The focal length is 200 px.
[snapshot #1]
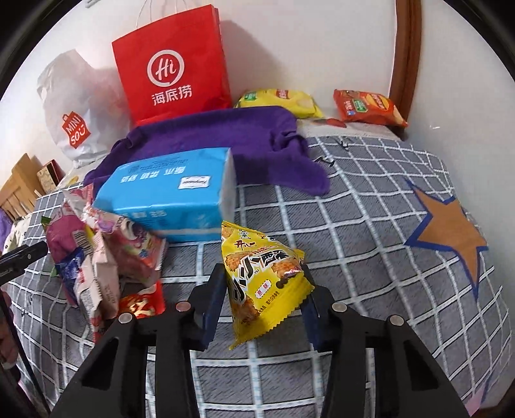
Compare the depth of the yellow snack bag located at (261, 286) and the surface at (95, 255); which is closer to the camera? The yellow snack bag located at (261, 286)
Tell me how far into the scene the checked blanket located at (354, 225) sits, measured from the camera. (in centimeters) 18.5 cm
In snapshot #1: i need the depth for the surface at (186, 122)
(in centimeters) 35.8 cm
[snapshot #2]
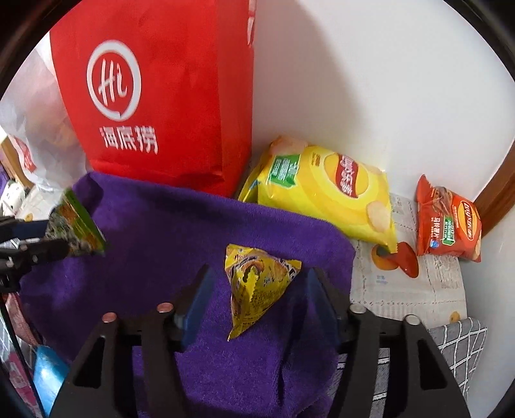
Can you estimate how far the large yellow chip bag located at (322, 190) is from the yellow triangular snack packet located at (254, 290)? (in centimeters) 12.7 cm
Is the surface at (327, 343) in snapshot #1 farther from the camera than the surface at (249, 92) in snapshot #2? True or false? False
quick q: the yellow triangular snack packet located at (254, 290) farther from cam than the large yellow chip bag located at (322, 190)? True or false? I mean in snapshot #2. False
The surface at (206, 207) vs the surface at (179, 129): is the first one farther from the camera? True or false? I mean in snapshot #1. False
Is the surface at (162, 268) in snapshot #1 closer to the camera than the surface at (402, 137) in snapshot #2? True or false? True
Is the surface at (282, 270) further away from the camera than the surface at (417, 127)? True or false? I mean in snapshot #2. False
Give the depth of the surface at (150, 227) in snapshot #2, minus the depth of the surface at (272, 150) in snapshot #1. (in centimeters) -7.8 cm
